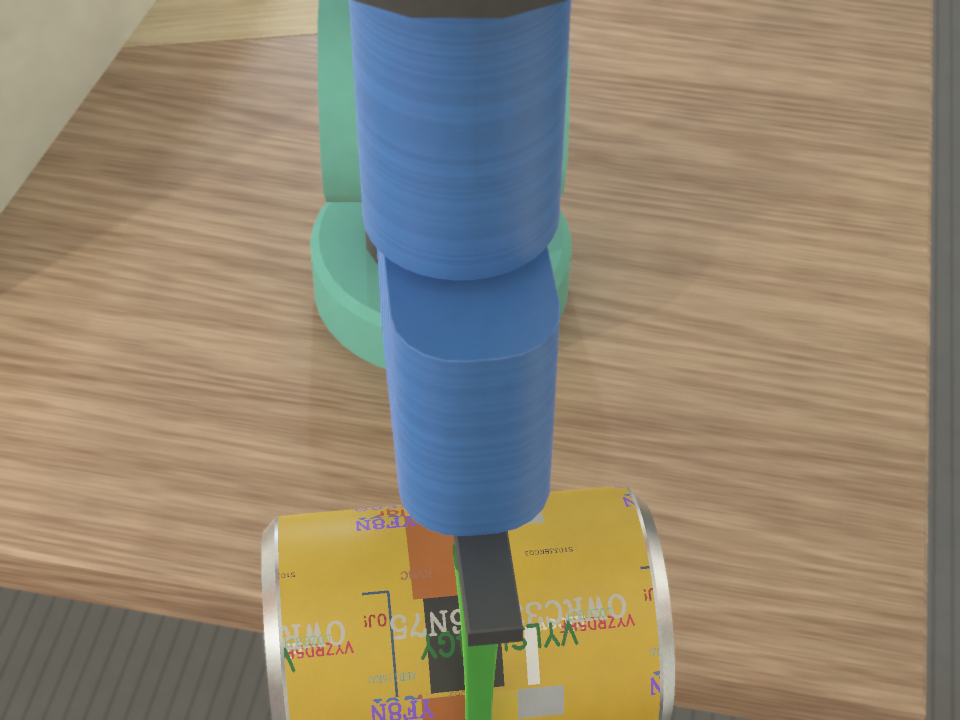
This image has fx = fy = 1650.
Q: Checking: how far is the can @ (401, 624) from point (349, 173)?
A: About 26.8 cm.
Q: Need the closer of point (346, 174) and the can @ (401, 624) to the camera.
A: The can @ (401, 624).
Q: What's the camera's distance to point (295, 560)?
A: About 44.7 cm.
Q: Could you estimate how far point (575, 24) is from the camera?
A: About 91.5 cm.
